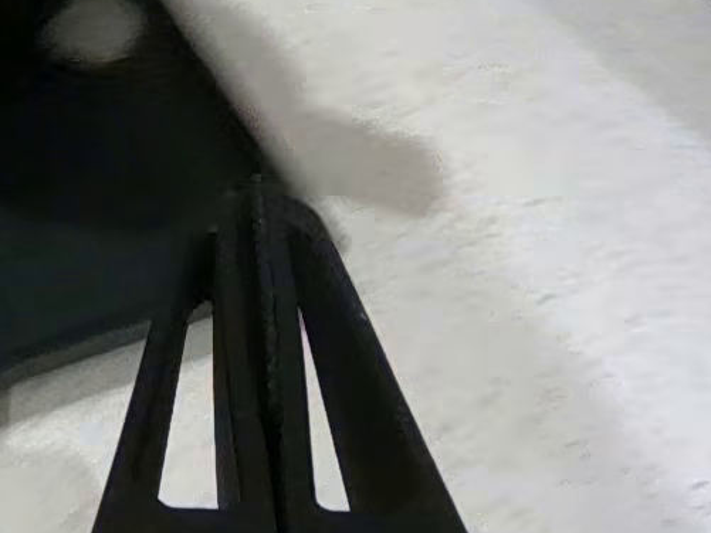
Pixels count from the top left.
Operator: How far apart, point to point, are pixel <16, 401> and pixel <155, 78>, in mm?
Robot: 122
Operator: Can you tell if pixel <132, 243> is closer to the camera than pixel <189, 38>? (Y/N)
Robot: Y
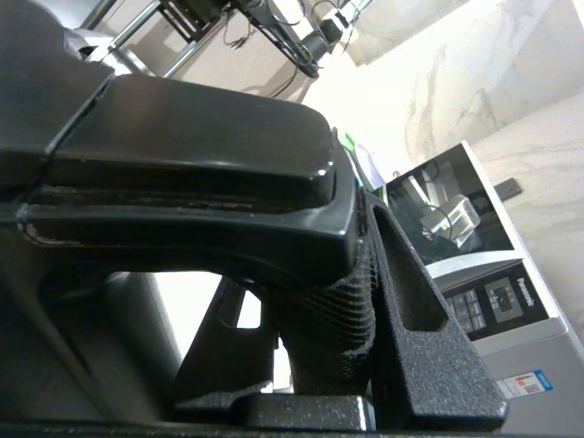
Operator: How far apart, point to point, are pixel <444, 118> and the microwave at <496, 298>, in mm?
Robot: 982
Operator: Can you tell if the microwave at <496, 298> is closer to the camera than pixel <557, 51>? (Y/N)
Robot: Y
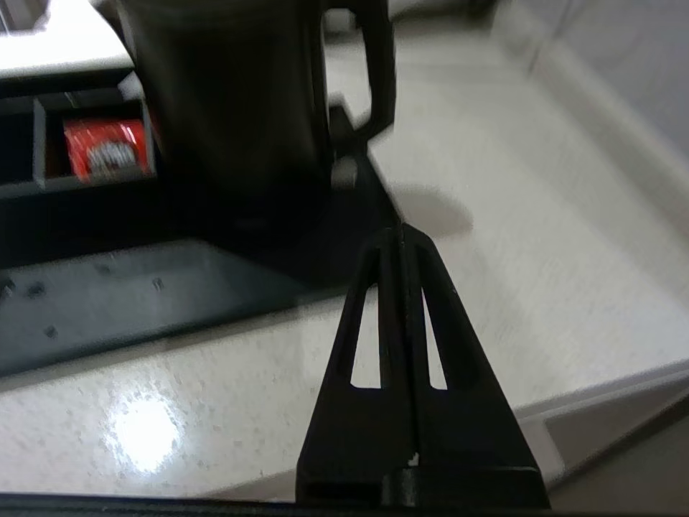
Operator: How far apart, point to point, are pixel <70, 306> and the kettle at <235, 107>, in mm?
Robot: 190
Operator: Can you tell if the kettle at <235, 107> is closer to the camera than pixel <10, 231>? (Y/N)
Robot: Y
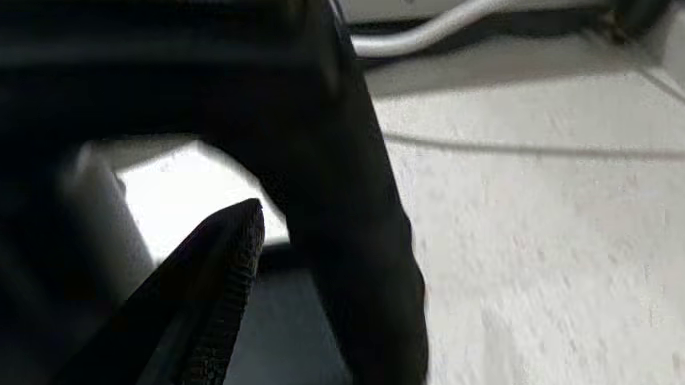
Operator: How far apart, point to point, are pixel <335, 166> and the handle at <353, 214>, in mm?
Robot: 10
Operator: Can you tell if pixel <460, 147> is closer to the camera than pixel <313, 151>? (Y/N)
Robot: N
